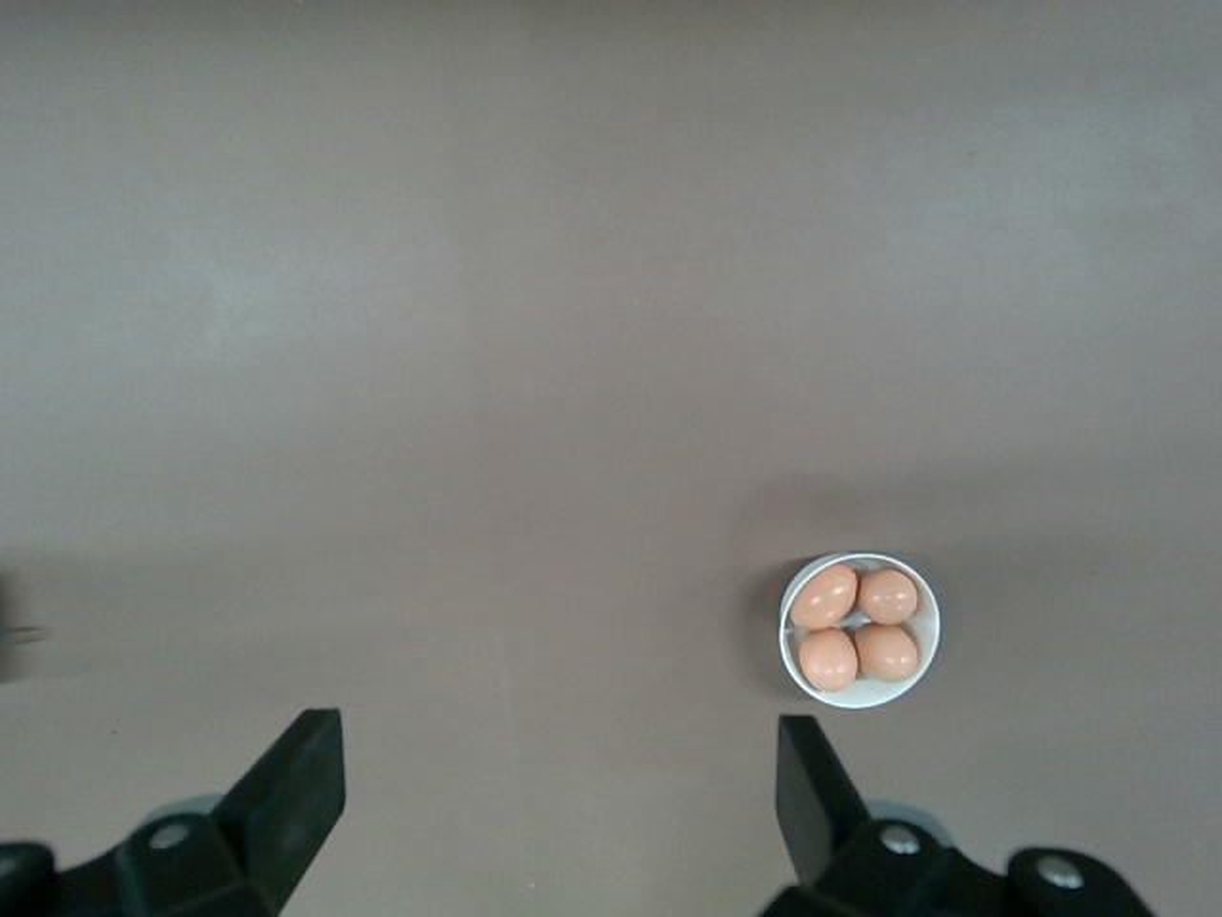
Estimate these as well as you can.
For the top egg seen at [825, 600], the width is 3.6 centimetres.
To fit around the bowl, the fingers should spread 11.5 centimetres.
As the crow flies, the bowl seen at [867, 692] to the top egg seen at [825, 600] is 7.9 centimetres.
From the lens, the top egg seen at [825, 600] is about 53.5 centimetres away.
The overall length of the top egg seen at [825, 600] works out to 5.6 centimetres.
